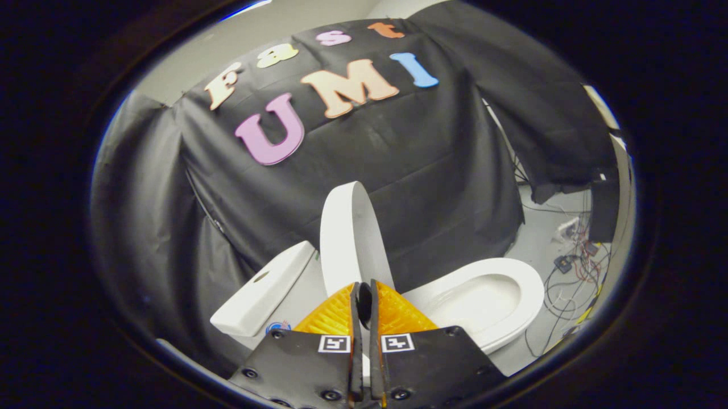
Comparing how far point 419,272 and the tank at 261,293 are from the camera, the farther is point 419,272.
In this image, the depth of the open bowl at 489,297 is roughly 31.7 cm.
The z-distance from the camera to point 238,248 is 57.2 cm.
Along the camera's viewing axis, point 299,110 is 61.1 cm out.
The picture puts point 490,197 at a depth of 80.1 cm.
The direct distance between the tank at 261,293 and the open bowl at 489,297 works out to 47.6 cm.
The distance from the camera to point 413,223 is 79.4 cm.
